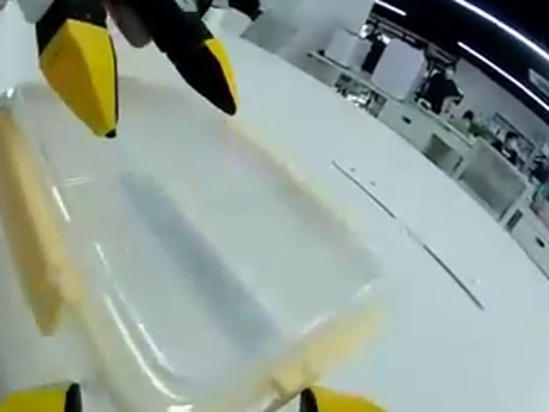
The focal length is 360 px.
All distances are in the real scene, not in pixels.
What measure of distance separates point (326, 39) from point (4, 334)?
131.97 inches

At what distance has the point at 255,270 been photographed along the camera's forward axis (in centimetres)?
23.7

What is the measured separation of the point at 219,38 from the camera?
1133 millimetres

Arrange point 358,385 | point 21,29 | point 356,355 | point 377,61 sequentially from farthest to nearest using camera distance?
point 377,61, point 21,29, point 356,355, point 358,385

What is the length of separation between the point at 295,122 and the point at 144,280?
458 millimetres

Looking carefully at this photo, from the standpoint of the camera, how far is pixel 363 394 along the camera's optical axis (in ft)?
0.662

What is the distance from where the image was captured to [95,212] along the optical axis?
0.705 feet

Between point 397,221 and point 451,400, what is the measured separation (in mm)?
261

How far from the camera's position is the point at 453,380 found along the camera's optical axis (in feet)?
0.834

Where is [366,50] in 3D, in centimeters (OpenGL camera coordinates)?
(78.8, 122.9, -261.7)

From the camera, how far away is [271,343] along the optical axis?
0.199 meters

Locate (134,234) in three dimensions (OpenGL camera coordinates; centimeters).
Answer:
(-8.9, -1.8, -21.7)

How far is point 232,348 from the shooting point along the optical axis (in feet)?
0.606

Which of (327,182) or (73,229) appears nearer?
(73,229)

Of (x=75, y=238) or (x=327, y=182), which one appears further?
(x=327, y=182)

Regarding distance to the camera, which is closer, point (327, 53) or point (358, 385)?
point (358, 385)

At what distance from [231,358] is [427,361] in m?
0.178

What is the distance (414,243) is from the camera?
0.429 m

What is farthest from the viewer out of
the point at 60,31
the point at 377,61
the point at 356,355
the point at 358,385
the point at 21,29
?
the point at 377,61

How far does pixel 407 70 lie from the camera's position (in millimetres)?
2278

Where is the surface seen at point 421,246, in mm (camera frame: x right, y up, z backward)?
(192, -48, -435)

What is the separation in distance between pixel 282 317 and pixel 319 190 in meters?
0.216

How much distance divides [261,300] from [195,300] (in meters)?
0.044
